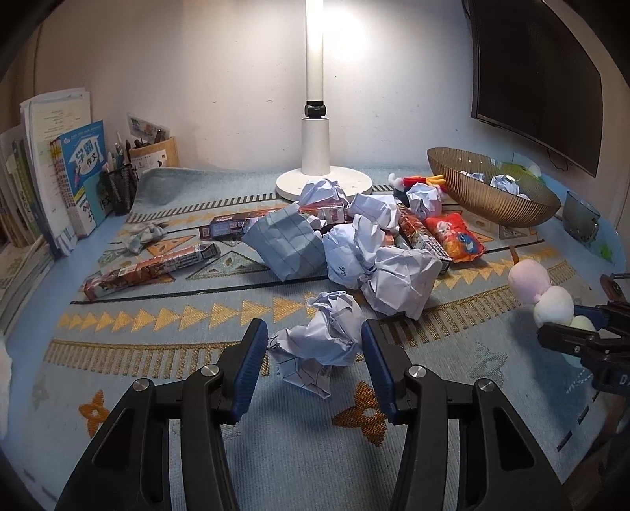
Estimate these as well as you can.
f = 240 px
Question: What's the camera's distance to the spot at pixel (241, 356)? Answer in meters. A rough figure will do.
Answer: 0.08

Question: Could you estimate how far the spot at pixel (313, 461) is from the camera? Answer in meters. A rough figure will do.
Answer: 0.10

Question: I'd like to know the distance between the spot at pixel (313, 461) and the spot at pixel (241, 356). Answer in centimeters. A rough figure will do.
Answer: 8

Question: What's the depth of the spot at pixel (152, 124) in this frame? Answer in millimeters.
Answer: 305

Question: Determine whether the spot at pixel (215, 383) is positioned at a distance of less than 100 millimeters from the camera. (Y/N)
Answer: Y

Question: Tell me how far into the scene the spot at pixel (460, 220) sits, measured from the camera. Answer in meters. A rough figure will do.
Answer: 0.26

